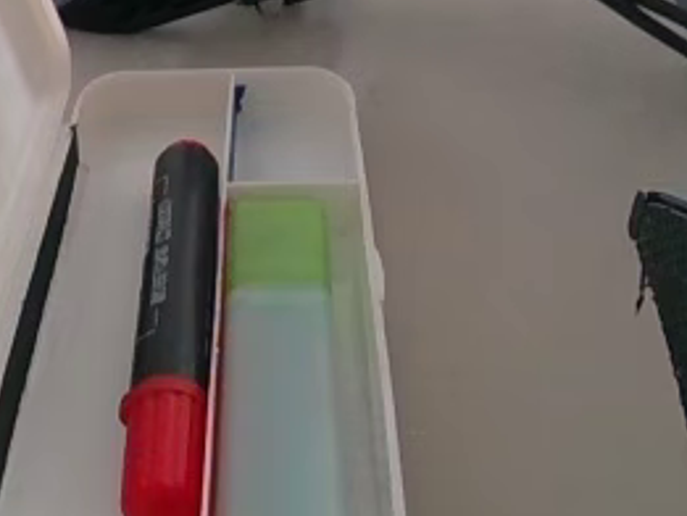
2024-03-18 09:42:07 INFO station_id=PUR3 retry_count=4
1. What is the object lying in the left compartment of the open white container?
A marker pen
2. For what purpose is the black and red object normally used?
Writing or drawing
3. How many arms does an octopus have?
Eight
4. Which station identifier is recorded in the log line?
PUR3
5. Quick one: pixel (117,51) or the red marker at (161,325), which is farther out from the camera? Answer in JSON.
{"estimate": "pixel (117,51)"}
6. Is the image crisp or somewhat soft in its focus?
Somewhat soft
